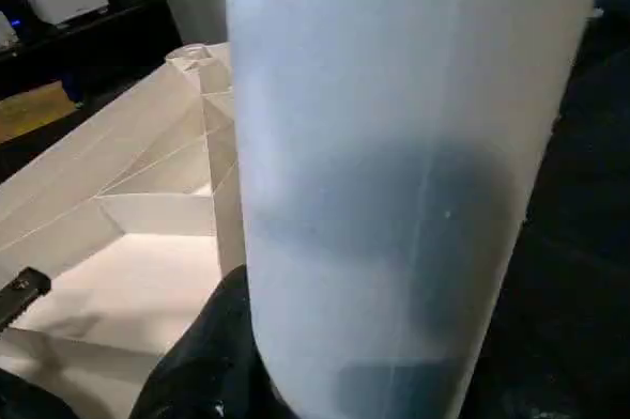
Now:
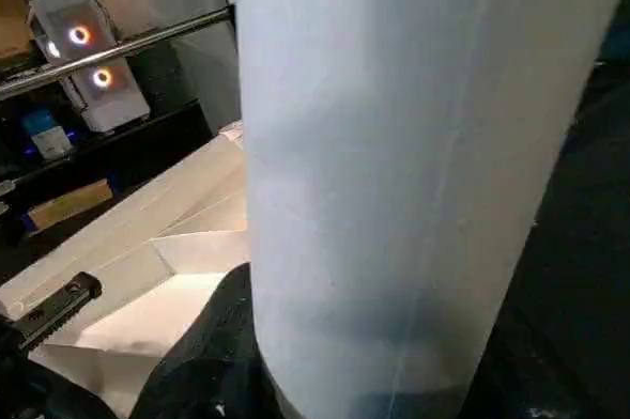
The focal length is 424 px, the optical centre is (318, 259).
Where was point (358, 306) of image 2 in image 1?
out of view
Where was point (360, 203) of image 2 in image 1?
out of view
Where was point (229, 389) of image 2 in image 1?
on the gripper
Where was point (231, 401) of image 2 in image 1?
on the gripper
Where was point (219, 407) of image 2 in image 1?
on the gripper
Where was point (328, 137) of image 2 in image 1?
out of view
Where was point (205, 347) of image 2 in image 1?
on the gripper
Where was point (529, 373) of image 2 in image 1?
on the gripper
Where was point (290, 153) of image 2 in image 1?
out of view
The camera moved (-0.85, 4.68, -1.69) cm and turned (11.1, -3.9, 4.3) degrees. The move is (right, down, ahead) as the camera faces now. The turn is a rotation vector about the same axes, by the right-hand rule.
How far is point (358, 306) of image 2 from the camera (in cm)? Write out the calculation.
In image 1: out of view, so can't triangulate
Depth by eye ≈ 5.5 cm
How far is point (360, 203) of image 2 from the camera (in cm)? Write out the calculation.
In image 1: out of view, so can't triangulate
Depth by eye ≈ 4.8 cm
